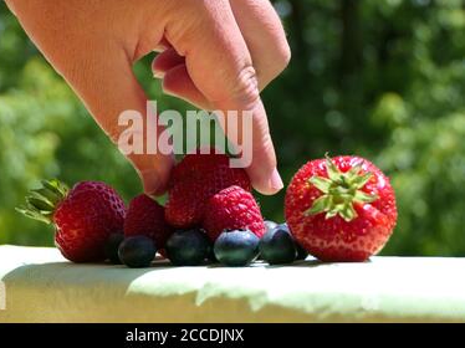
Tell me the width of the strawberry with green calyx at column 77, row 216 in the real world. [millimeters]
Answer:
30
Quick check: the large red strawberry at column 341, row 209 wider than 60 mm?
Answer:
No.
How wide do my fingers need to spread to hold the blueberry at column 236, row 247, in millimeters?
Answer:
16
